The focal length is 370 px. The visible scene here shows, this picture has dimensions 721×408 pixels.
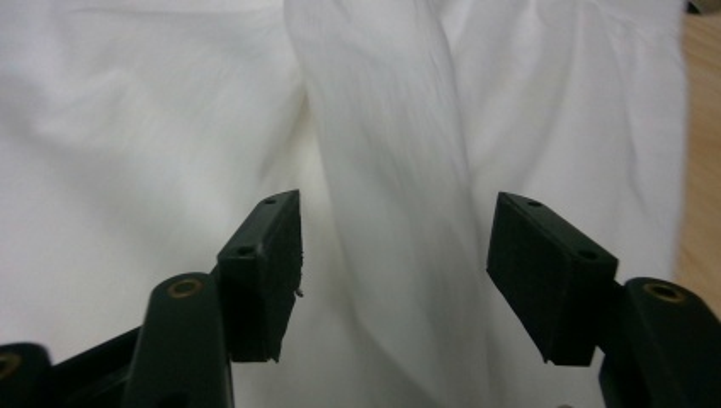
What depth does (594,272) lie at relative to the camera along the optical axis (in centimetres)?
6.9
